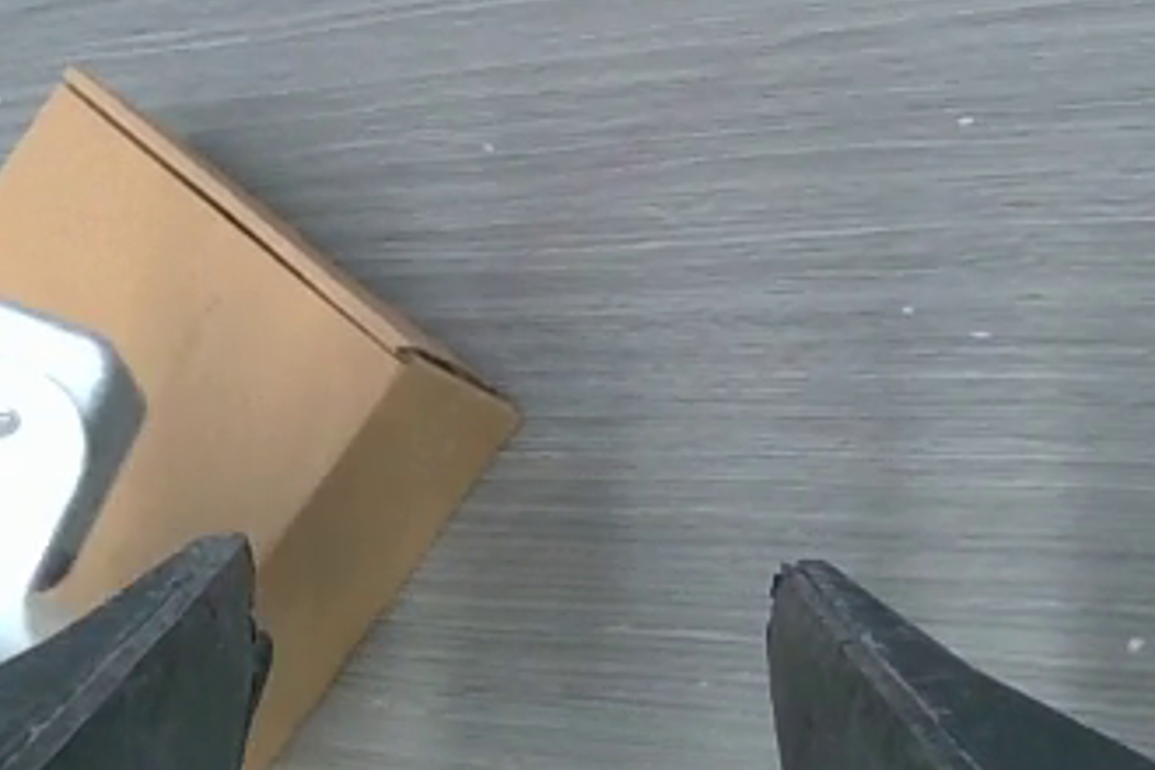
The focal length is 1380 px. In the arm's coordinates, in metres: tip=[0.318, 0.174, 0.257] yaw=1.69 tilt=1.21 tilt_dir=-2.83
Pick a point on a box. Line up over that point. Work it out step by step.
Box: at (309, 428)
Spot straight below the gripper: (930, 729)
Offset right in the picture ~ -0.151 m
Offset up in the picture ~ 0.082 m
Picture right, in the arm's axes = (cos(yaw), sin(yaw)) = (cos(1.69), sin(1.69)) = (-0.119, 0.993)
Picture up, in the arm's axes = (-sin(yaw), cos(yaw)) = (-0.993, -0.119)
Move = offset right * picture right + offset up * picture up = -0.151 * (-0.119, 0.993) + 0.082 * (-0.993, -0.119) = (-0.063, -0.160) m
New position = tip + move = (0.318, 0.174) + (-0.063, -0.160) = (0.255, 0.014) m
Length of the move = sqrt((-0.063)**2 + (-0.160)**2) = 0.172 m
Lined up before moving (within 0.02 m)? 0.172 >= 0.02, so no
